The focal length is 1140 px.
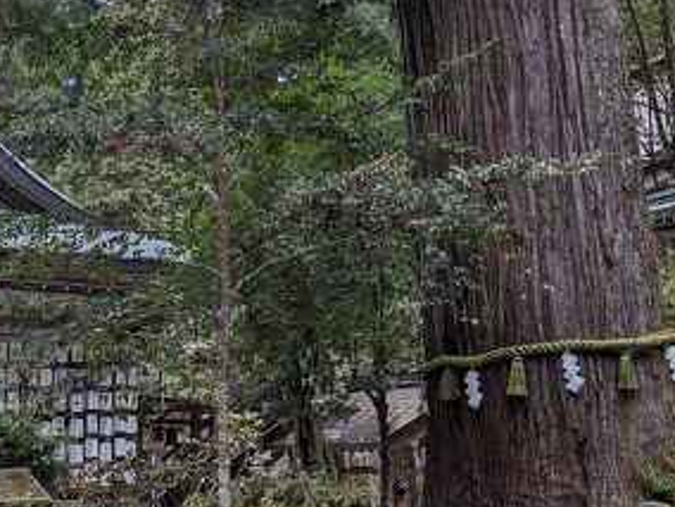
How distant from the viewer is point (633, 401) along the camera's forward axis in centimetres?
580

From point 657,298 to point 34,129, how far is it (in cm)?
329

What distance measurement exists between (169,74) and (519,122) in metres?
1.88

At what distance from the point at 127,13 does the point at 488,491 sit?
3002 millimetres

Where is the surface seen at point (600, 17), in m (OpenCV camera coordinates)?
(1.41, -1.27, 6.37)

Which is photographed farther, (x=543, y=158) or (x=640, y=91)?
(x=640, y=91)

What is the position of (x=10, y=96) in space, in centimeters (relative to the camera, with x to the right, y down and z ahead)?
(-158, -76, 537)

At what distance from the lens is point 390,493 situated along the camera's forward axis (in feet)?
28.3

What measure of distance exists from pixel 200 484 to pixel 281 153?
171 cm

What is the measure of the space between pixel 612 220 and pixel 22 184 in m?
8.06

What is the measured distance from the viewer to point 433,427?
20.5ft

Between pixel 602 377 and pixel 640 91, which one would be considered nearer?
pixel 602 377

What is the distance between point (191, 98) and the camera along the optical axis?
214 inches

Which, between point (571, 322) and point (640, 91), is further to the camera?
point (640, 91)

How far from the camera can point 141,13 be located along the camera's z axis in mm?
5592

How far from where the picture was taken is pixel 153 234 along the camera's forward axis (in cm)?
581

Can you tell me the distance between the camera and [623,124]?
631 cm

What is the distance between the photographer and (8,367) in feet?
18.1

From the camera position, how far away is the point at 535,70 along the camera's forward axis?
6.22 metres

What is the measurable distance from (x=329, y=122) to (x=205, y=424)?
23.2 ft

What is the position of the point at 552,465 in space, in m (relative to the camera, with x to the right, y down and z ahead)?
(1.04, 1.04, 5.69)
